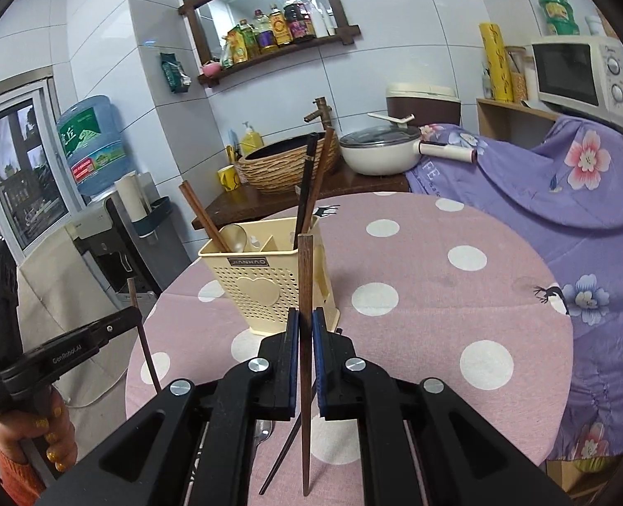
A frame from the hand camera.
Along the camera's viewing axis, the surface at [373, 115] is 73.6 cm out.
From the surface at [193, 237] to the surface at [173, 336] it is 73.0 cm.
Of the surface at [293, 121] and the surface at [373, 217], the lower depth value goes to the surface at [373, 217].
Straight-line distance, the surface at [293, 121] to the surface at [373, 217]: 77.0 cm.
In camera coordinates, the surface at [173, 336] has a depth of 40.3 cm.
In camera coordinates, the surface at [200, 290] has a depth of 50.4 cm.
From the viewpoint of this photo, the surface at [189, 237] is 104.8 cm away.
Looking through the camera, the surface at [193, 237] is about 104.4 cm away.
